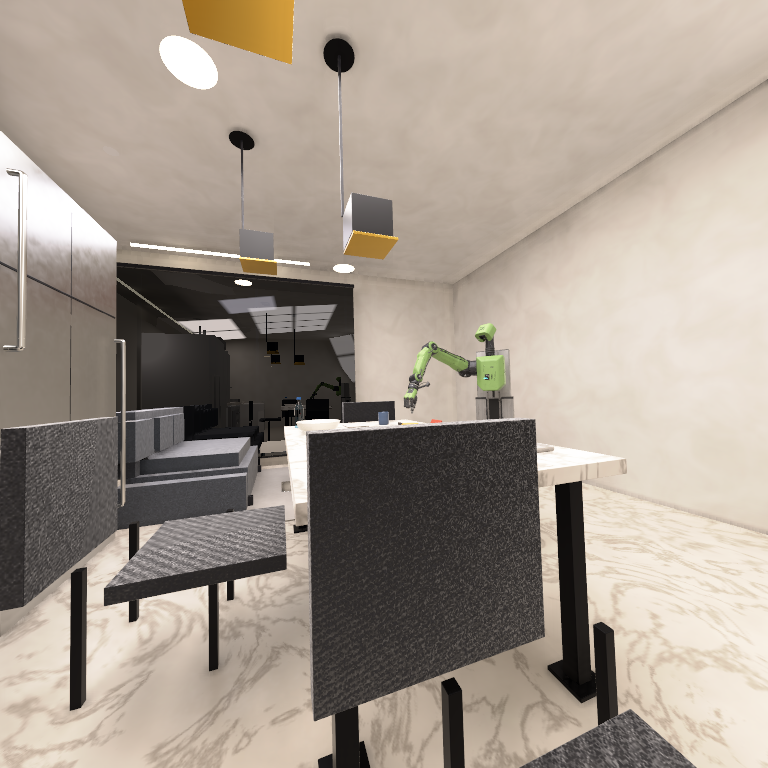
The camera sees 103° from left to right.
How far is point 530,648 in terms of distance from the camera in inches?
46.53

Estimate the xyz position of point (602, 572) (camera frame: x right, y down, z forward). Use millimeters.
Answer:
(1192, 1028, 1658)

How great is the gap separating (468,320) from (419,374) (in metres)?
3.654

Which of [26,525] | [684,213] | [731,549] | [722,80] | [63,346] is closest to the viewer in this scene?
[26,525]

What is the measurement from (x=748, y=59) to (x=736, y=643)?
126.08 inches

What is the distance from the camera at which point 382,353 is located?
5118 millimetres

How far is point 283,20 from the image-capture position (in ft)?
2.381

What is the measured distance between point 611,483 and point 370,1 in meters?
3.974

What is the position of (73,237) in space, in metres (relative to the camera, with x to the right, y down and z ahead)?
(-1.862, -0.879, 1.823)

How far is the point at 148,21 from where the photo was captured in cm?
160.3

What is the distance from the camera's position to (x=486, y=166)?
269.9 centimetres

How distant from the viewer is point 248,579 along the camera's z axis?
1681 millimetres

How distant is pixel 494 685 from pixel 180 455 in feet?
9.482

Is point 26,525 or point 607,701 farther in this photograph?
point 26,525

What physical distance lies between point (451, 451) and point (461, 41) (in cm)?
239.7

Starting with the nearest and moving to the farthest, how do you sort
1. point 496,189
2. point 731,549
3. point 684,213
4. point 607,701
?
point 607,701
point 731,549
point 684,213
point 496,189

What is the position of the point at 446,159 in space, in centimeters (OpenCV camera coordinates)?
(53.6, -192.4, 260.6)

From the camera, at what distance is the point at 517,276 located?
409.8 centimetres

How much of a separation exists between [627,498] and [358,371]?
3.651 metres

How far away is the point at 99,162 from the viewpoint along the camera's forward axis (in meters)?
2.537

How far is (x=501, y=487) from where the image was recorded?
0.622m

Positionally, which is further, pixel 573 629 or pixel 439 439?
pixel 573 629

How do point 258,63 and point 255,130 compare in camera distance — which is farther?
point 255,130
